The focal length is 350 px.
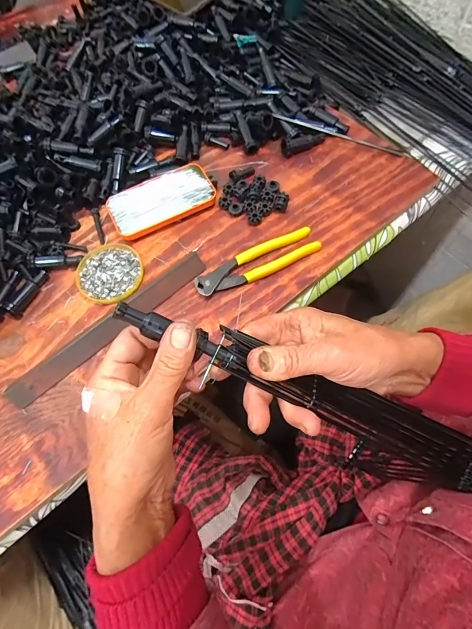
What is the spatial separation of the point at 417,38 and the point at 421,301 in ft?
1.621

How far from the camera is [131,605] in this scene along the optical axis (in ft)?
0.655

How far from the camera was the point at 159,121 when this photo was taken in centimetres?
53.3

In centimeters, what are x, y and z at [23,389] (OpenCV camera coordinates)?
(-23.7, 8.4, 38.7)

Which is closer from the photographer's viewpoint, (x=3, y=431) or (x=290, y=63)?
(x=3, y=431)

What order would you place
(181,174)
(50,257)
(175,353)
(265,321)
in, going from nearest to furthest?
1. (175,353)
2. (265,321)
3. (50,257)
4. (181,174)

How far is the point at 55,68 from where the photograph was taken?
25.85 inches

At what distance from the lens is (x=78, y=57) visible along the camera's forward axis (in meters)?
0.651

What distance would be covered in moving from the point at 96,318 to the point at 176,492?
277 mm

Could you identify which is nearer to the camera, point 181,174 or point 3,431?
point 3,431

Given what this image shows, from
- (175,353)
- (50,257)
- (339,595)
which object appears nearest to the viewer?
(175,353)

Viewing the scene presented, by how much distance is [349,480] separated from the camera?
42.1 centimetres

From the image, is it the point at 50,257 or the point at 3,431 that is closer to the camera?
the point at 3,431

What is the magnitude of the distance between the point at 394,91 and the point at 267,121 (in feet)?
0.771

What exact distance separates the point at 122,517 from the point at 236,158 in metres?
0.497

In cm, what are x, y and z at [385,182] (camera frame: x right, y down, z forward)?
(21.3, -18.9, 49.7)

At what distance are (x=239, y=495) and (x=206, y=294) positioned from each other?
0.888 ft

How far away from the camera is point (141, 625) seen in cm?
20.0

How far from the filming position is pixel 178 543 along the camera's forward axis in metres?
0.230

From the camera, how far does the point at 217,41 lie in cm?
61.1

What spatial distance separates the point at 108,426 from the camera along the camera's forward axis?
0.216 m

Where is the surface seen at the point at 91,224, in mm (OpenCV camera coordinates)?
(-207, -129, 499)

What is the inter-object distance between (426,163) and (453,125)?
84 mm
